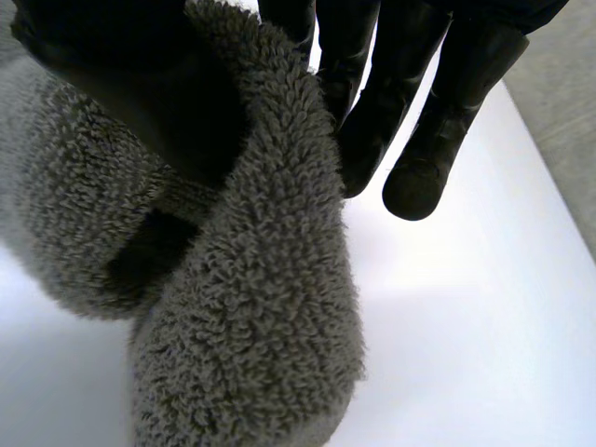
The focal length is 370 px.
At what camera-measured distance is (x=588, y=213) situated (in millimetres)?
548

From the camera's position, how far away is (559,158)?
579mm

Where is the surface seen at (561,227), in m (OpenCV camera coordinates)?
(0.385, 0.011, 0.525)

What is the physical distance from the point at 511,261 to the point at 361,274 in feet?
0.72

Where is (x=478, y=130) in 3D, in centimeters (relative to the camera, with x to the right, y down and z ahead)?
(26.2, -12.8, 52.1)

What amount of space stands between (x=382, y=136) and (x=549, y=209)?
0.53 meters

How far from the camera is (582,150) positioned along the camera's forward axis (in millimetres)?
554

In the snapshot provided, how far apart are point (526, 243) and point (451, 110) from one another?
43.9 centimetres

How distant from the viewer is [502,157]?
525mm

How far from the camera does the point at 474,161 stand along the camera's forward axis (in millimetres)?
491

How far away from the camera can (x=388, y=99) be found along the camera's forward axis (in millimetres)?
129

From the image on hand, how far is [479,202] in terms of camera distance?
46.4 cm

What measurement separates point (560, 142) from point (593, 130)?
0.147ft

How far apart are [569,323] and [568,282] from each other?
6.0cm

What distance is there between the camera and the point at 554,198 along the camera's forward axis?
21.58 inches

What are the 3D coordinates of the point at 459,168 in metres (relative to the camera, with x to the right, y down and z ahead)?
(0.213, -0.068, 0.473)

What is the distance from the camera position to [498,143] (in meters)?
0.54

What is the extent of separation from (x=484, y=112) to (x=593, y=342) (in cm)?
34.2
